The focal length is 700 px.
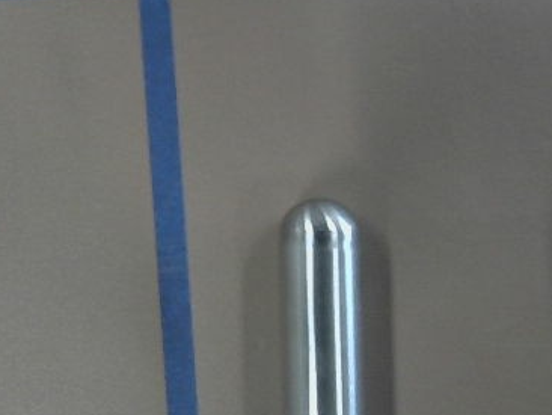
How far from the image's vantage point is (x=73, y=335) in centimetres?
22.6

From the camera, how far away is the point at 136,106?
219 millimetres

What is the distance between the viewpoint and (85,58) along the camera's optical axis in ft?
0.715

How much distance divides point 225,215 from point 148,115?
4.0cm

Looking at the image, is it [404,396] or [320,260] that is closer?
[320,260]

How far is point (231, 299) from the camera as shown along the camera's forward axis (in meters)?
0.225

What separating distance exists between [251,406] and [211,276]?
0.145 ft

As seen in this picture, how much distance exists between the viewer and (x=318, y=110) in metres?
0.220

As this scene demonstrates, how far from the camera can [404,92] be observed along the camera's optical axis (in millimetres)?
220

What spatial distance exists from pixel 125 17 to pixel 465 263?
132 millimetres

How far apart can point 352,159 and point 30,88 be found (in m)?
0.104

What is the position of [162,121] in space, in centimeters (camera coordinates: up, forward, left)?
(2.7, 22.0, 3.6)

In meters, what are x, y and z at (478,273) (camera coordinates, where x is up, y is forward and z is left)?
(-0.021, 0.226, -0.064)

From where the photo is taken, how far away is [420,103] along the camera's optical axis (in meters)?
0.221

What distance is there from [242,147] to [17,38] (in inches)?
3.10

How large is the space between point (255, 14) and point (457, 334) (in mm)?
120

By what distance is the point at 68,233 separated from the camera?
8.77 inches

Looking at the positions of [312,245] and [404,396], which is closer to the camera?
[312,245]

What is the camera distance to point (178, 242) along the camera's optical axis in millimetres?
223

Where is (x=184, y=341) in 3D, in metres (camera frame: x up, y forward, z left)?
(-0.043, 0.226, 0.029)
